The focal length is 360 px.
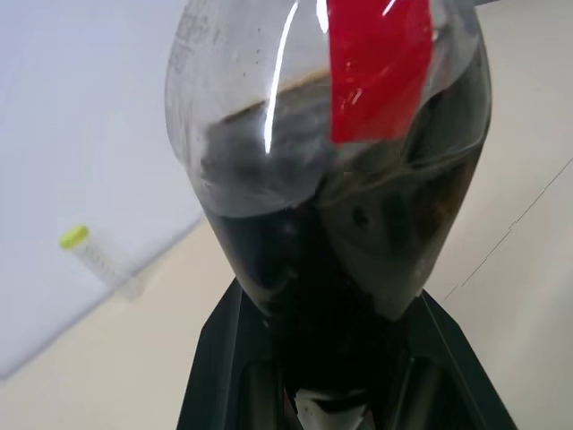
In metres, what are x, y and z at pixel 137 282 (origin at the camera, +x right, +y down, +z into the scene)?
(-0.197, 0.087, 0.464)

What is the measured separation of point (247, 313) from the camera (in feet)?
0.226

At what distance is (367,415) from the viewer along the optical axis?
2.75 inches

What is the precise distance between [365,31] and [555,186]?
24.1 cm

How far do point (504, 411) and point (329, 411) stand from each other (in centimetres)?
3.1

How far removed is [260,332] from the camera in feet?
0.214

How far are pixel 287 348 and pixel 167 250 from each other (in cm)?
46.7

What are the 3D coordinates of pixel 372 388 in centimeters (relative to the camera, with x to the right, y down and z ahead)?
(1.6, 3.3, 6.7)

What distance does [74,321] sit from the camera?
466mm

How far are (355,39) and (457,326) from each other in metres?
0.066

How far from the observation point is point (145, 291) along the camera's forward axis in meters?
0.451

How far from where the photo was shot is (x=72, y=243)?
45.4 cm

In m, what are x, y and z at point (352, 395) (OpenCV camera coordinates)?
(0.013, 0.034, 0.067)

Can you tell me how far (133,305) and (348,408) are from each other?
17.01 inches

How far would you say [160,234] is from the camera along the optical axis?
54.1cm

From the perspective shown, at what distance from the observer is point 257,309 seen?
6.9 cm

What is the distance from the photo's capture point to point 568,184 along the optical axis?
244 mm
